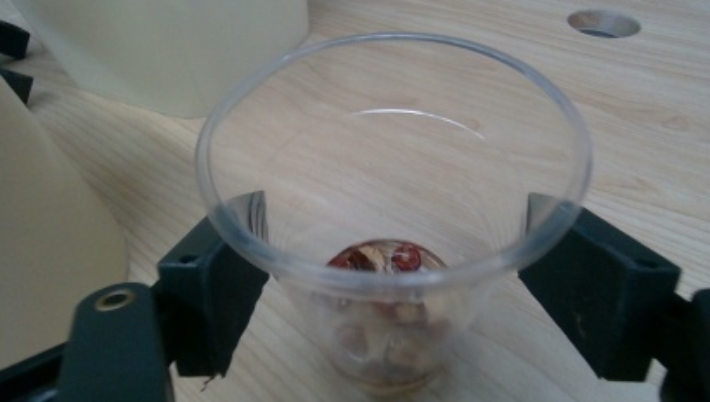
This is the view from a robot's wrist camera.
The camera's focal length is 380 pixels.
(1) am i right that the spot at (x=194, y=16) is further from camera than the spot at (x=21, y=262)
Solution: Yep.
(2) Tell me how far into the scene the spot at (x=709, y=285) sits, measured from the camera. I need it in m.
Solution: It's about 0.141 meters away.
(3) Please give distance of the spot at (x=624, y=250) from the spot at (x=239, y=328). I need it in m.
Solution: It's about 0.078 meters.
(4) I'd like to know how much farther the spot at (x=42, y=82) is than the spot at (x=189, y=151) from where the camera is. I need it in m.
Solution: I'd say 0.069 meters.
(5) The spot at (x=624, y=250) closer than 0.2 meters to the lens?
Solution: Yep.
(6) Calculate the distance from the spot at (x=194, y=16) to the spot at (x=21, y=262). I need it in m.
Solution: Roughly 0.142 meters in a straight line.
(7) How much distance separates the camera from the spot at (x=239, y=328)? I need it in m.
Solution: Around 0.081 meters.
